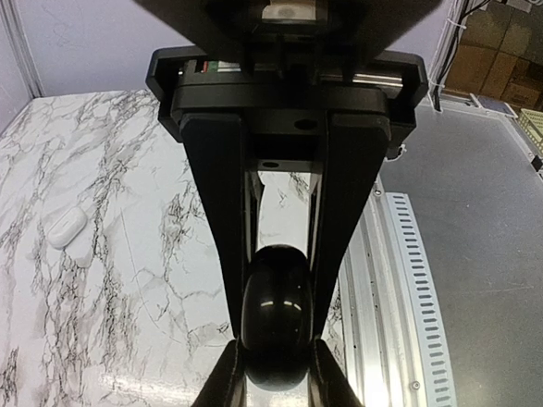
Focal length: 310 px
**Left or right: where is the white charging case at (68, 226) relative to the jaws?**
left

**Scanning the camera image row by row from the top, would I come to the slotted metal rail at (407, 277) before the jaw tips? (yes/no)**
yes

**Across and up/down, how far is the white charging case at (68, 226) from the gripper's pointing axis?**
27.7 centimetres to the left, 10.4 centimetres down

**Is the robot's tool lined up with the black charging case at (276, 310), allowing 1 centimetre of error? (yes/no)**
no

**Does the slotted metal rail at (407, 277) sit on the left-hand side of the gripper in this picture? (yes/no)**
no

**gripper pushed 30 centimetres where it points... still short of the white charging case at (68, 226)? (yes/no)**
no

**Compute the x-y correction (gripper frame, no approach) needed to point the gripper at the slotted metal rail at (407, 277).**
16.6 centimetres to the right, 16.0 centimetres down

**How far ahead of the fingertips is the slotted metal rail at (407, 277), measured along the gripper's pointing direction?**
21.8 centimetres

